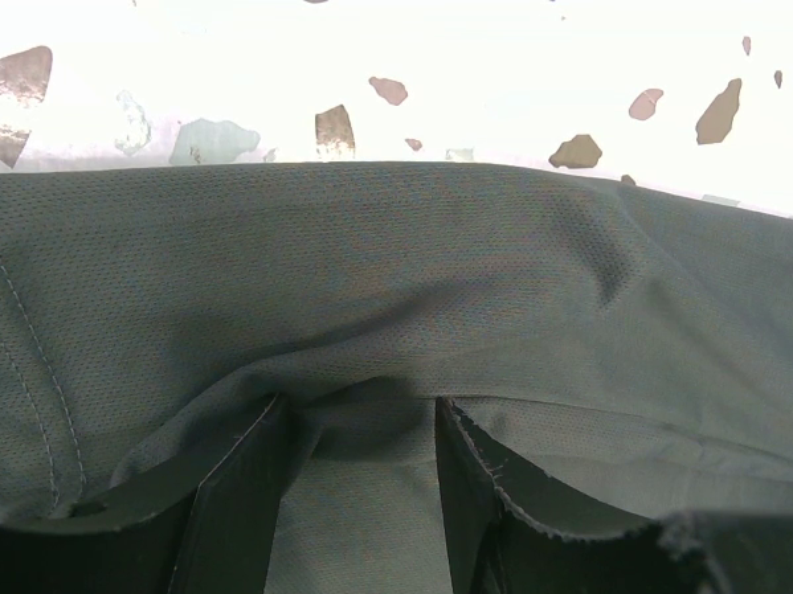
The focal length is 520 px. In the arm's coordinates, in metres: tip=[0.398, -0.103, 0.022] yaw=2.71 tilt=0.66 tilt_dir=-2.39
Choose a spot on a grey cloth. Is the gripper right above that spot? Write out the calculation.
Grey cloth: pixel (612, 324)
Where the gripper would land: (356, 399)
Gap right in the picture ≈ 0.087 m
Gap up in the picture ≈ 0.019 m
Picture right, in the arm's axes = (cos(yaw), sin(yaw)) = (cos(2.71), sin(2.71)) = (-0.908, 0.418)
Picture up, in the arm's axes = (-sin(yaw), cos(yaw)) = (-0.418, -0.908)
Move = gap right × picture right + gap up × picture up = 0.087 × (-0.908, 0.418) + 0.019 × (-0.418, -0.908) = (-0.087, 0.019) m
Goal = tip + move = (0.398, -0.103) + (-0.087, 0.019) = (0.311, -0.084) m
Length of the move = √((-0.087)² + 0.019²) = 0.089 m
Lined up (within 0.02 m)? 0.089 ≥ 0.02, so no
